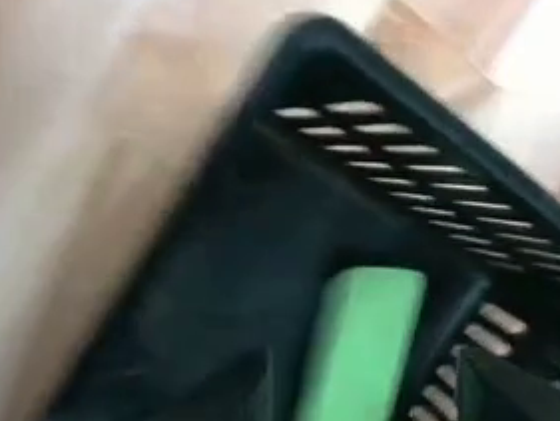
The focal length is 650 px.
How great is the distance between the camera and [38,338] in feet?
0.489

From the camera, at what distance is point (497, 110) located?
169 millimetres

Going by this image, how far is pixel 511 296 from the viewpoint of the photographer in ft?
0.550

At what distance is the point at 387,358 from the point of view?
0.161 m

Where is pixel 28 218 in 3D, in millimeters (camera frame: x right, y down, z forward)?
(-54, 2, 142)

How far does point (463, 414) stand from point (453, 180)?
1.74 inches

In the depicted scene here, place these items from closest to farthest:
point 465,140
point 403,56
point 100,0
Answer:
point 465,140 → point 100,0 → point 403,56

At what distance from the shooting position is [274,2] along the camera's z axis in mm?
145

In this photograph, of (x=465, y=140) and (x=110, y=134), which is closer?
(x=465, y=140)

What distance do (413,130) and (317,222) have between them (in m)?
0.055

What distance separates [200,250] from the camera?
6.00 inches

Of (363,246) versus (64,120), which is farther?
(363,246)

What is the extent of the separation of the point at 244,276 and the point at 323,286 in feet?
0.070

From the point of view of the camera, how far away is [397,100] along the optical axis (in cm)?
10.0

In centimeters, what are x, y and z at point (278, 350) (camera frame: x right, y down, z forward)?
(0.0, 3.6, 16.4)

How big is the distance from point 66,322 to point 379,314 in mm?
74

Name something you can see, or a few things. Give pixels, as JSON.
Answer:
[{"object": "black slotted basket", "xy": [463, 236]}]

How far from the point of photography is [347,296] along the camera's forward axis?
6.13 inches
